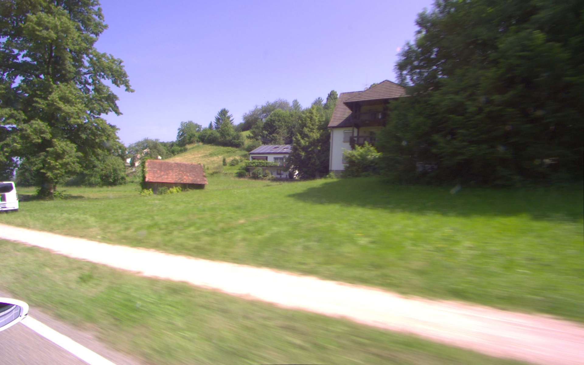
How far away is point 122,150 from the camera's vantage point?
36.1m

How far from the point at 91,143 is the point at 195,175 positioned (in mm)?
12224

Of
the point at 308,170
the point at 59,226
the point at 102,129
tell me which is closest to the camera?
the point at 59,226

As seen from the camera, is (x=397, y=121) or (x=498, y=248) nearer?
(x=498, y=248)

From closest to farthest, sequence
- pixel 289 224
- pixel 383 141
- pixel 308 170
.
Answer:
pixel 289 224 < pixel 383 141 < pixel 308 170

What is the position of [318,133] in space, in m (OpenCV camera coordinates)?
(4.02, -8.28, 46.97)

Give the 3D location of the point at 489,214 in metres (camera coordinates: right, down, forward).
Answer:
(6.74, 0.86, 10.19)

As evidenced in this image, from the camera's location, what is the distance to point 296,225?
1002 cm

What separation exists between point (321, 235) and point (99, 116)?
114ft

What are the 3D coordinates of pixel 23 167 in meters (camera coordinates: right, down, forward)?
(-29.30, -2.21, 32.57)

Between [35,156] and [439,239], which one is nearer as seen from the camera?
[439,239]

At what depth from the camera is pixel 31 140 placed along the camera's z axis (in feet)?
88.4

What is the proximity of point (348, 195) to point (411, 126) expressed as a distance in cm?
633

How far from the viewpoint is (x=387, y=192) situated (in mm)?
18812

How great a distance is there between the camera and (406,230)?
8.94 meters

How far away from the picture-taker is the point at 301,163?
147 feet

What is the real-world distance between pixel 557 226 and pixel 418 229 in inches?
137

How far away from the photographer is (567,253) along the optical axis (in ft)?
20.0

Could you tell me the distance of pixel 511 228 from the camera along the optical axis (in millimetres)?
8525

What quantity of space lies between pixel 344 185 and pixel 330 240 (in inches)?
679

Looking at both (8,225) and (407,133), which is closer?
(8,225)

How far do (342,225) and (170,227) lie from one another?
603cm

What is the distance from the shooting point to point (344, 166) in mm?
34198
